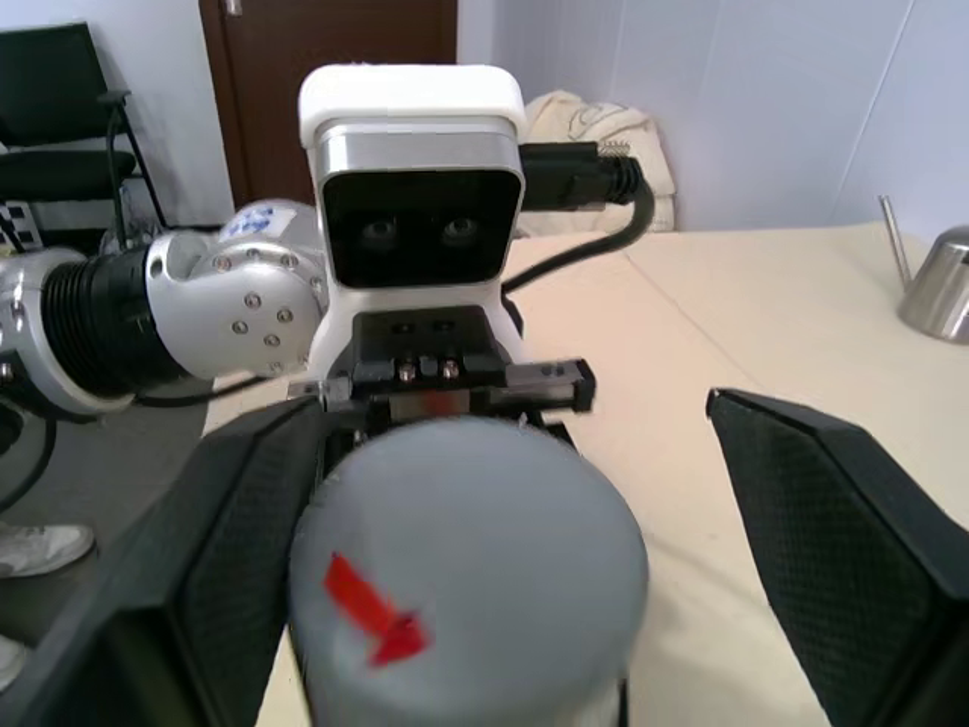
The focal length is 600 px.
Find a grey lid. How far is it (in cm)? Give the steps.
Pixel: (479, 523)
Edge pixels: (291, 572), (645, 572)
Span in the image = 645 - 291 = 354 px
Actual span ~ 4.7 cm
Depth = focal length * actual span / span in the image = 600 * 4.7 / 354 = 8.0 cm
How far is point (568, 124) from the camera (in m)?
1.106
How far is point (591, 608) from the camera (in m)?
0.073
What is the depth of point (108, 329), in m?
0.216
